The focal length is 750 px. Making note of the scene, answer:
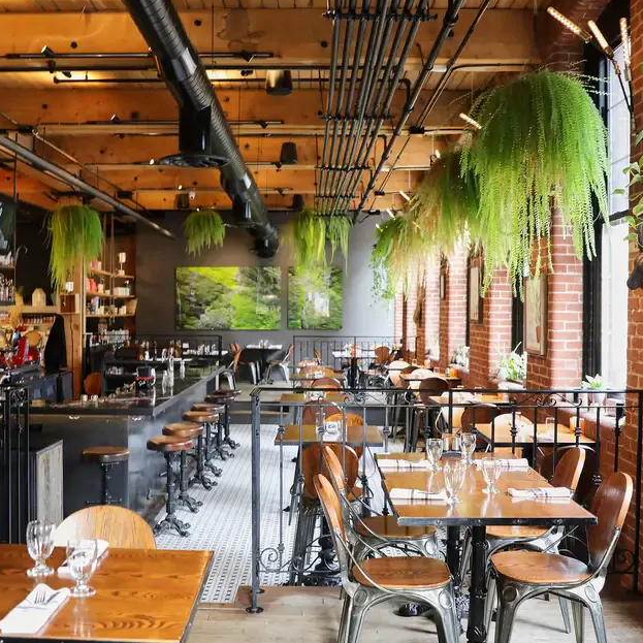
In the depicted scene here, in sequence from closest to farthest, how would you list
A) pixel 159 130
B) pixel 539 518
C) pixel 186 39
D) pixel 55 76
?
pixel 539 518, pixel 186 39, pixel 55 76, pixel 159 130

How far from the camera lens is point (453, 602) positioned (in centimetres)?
303

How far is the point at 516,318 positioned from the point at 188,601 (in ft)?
19.7

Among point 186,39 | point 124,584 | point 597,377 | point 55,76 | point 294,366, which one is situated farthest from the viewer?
point 294,366

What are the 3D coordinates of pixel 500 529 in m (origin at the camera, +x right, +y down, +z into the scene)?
(0.89, 1.04, 3.79)

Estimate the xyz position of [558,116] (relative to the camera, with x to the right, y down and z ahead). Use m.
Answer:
(1.08, -0.94, 3.46)

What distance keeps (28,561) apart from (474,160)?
2.69 meters

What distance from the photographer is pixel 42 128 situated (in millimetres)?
7643

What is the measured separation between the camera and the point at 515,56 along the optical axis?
5.83 m

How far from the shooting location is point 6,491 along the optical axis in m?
4.22

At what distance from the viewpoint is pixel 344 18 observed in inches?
154

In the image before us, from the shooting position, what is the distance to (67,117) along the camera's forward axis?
7523 millimetres

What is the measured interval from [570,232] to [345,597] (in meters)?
2.28

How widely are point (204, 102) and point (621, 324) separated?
10.9 ft

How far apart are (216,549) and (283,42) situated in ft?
12.2

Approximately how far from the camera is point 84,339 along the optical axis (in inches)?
453

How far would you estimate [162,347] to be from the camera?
15311mm

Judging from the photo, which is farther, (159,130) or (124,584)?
(159,130)

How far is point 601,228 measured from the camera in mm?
5591

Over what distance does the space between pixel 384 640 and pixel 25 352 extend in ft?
23.9

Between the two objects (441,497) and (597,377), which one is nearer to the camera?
(441,497)

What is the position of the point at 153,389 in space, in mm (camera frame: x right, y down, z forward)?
(-1481, 600, 6579)

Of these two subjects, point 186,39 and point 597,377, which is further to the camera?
point 597,377
